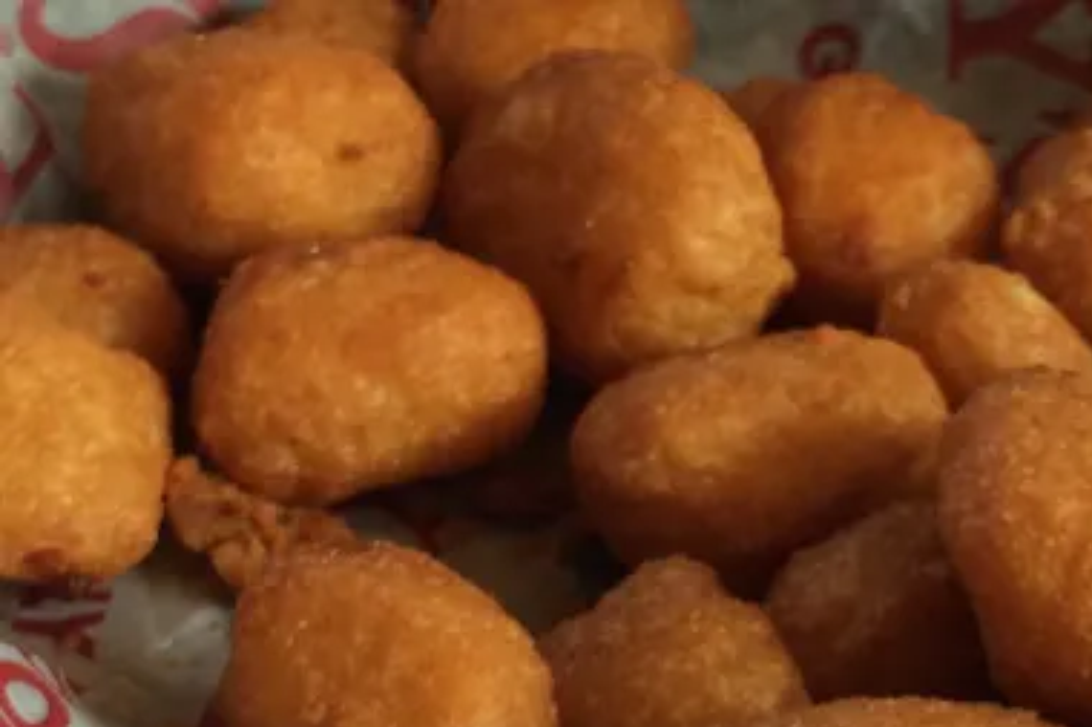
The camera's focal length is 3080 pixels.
Along its longest axis, the golden brown fried nugget located at (x=754, y=446) measures 3.7 centimeters.
The golden brown fried nugget located at (x=754, y=446) has a width of 2.2 centimeters.
The distance between the lens and the golden brown fried nugget located at (x=754, y=446) is 30.1 centimeters.
